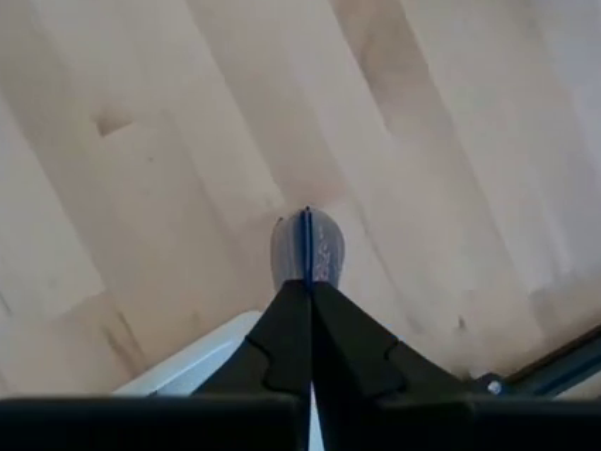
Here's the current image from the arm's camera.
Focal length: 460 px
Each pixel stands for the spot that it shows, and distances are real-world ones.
What's the spatial distance between the point at column 365, row 12 and the point at column 357, row 103? Roughly is fine. Answer: 7 centimetres
What's the spatial distance between the point at column 170, row 236 and the point at column 118, row 297? Roughly is fine. Answer: 6 centimetres
What's the spatial distance between the point at column 150, row 358 and the point at column 71, row 41? Roughly is fine. Answer: 23 centimetres
How far off is the point at column 118, row 297 from whoever took this picture? Roughly is fine. Answer: 32 centimetres
From the camera, how far is the point at column 365, row 12? Roughly is fine. Answer: 34 centimetres
please estimate depth for the point at column 161, row 277
Roughly is fine. Answer: 32 centimetres
